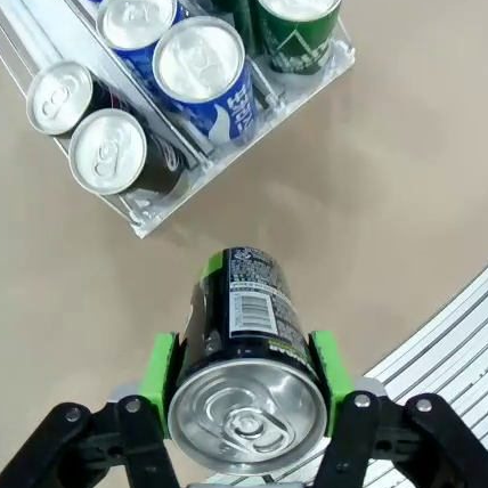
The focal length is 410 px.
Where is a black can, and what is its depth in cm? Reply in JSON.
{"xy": [246, 347], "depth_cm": 11.6}
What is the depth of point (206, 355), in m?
0.116
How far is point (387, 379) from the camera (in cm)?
47.1
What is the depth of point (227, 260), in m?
0.188
